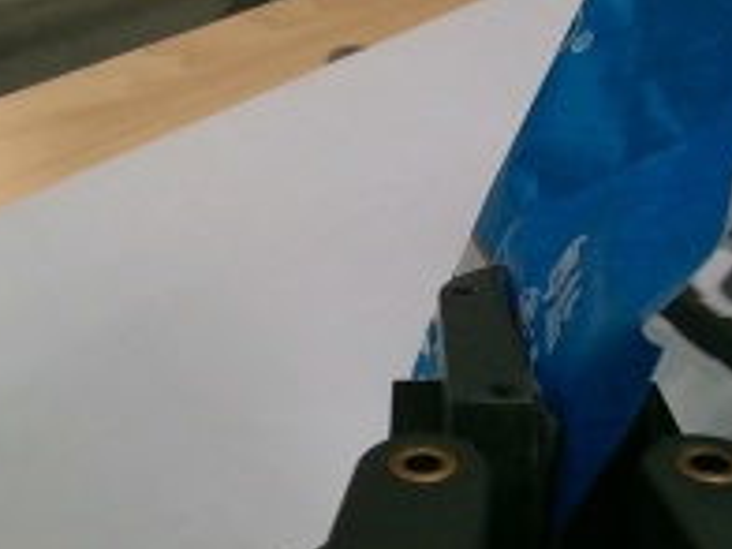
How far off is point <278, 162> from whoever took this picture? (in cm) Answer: About 41.6 cm.
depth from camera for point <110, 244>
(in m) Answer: Maybe 0.358 m.
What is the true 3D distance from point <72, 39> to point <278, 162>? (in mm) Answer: My estimate is 1293 mm.
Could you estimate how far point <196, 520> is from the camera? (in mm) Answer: The camera is 280 mm from point <196, 520>.
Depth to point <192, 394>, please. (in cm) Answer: About 31.4 cm from the camera.
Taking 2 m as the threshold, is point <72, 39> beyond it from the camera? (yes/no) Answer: No
